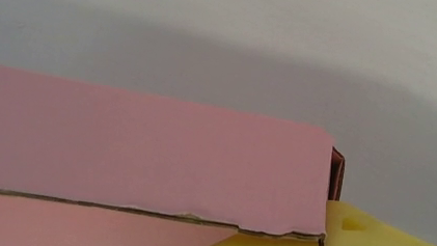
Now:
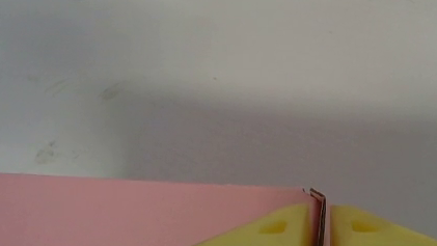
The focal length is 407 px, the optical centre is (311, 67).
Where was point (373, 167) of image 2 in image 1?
[337, 67]
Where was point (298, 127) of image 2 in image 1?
[270, 25]
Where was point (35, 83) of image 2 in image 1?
out of view
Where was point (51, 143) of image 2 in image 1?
out of view
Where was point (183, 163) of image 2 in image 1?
[148, 46]
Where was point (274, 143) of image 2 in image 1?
[245, 37]
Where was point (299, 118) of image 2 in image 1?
[271, 18]
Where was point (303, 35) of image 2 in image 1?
out of view
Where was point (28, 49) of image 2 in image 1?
out of view
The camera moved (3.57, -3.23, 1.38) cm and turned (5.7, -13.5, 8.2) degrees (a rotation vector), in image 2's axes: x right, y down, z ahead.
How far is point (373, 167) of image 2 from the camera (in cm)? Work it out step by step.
Match in image 1: (337, 67)
Lens distortion: small
Corrected for the turn = (337, 67) rotated by (-5.7, 13.5, -8.2) degrees = (439, 98)
Parallax in y = 98 - 167 = -69 px
Pixels from centre = 98 - 67 = 31 px
Depth = (focal length * move down - pixels from centre * move ahead) / parallax = (407 * (-3.23) - 31 * 1.38) / (-69) = (-1314.61 - 42.78) / (-69) = -1357.39 / (-69) = 19.7 cm
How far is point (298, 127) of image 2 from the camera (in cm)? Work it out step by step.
Match in image 1: (270, 25)
Lens distortion: small
Corrected for the turn = (270, 25) rotated by (-5.7, 13.5, -8.2) degrees = (363, 65)
Parallax in x = 363 - 298 = 65 px
Pixels from centre = 363 - 311 = 52 px
Depth = (focal length * move right - pixels from centre * move ahead) / parallax = (407 * 3.57 - 52 * 1.38) / 65 = (1452.99 - 71.76) / 65 = 1381.23 / 65 = 21.2 cm
